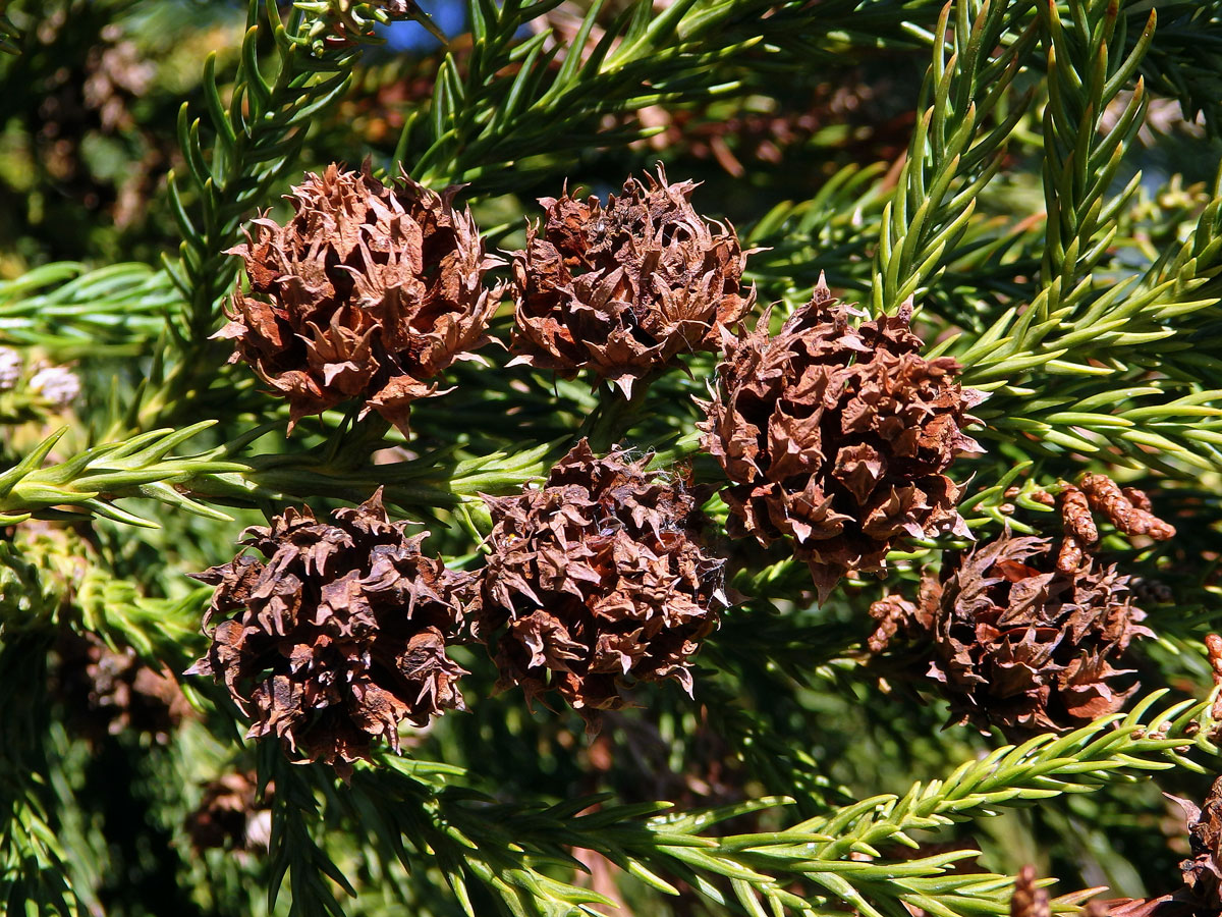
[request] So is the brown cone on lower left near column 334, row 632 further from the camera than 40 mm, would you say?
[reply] yes
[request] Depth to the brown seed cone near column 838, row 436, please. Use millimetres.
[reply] 97 mm
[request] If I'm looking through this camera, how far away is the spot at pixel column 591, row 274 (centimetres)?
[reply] 10.1 cm
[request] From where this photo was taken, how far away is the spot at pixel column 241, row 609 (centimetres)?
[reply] 9.9 cm
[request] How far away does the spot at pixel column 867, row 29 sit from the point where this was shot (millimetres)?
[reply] 130 mm
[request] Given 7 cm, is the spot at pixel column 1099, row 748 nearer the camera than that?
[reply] no
